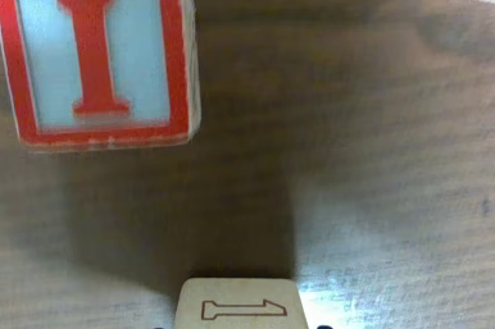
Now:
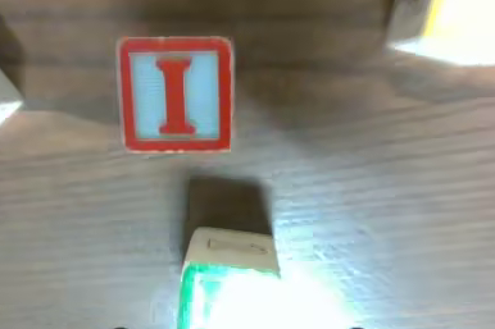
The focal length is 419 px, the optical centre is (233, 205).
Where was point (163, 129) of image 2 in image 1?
[79, 109]
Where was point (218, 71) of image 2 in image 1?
[160, 7]
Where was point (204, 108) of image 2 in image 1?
[142, 70]
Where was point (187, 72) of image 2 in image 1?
[110, 11]
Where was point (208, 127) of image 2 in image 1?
[151, 101]
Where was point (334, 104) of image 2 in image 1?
[343, 68]
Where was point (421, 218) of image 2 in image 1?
[470, 224]
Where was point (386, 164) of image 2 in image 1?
[420, 151]
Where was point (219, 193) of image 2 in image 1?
[188, 205]
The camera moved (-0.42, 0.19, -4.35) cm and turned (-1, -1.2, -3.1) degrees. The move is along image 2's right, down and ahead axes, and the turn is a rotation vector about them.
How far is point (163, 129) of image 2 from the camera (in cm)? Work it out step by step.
In image 1: (79, 109)
Lens distortion: small
Corrected for the turn = (79, 109) rotated by (1, 1.2, 3.1) degrees = (94, 94)
Shift in x = 94 - 163 = -69 px
Pixels from centre = 94 - 233 = -139 px
Depth = (focal length * move right - pixels from centre * move ahead) / shift = (419 * (-0.42) - (-139) * (-4.35)) / (-69) = (-175.98 - 604.65) / (-69) = -780.63 / (-69) = 11.3 cm
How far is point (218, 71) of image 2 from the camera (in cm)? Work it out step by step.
In image 1: (160, 7)
Lens distortion: small
Corrected for the turn = (160, 7) rotated by (1, 1.2, 3.1) degrees = (179, -5)
Shift in y = -5 - 71 = -76 px
Pixels from centre = -5 - 205 = -210 px
Depth = (focal length * move down - pixels from centre * move ahead) / shift = (419 * 0.19 - (-210) * (-4.35)) / (-76) = (79.61 - 913.5) / (-76) = -833.89 / (-76) = 11.0 cm
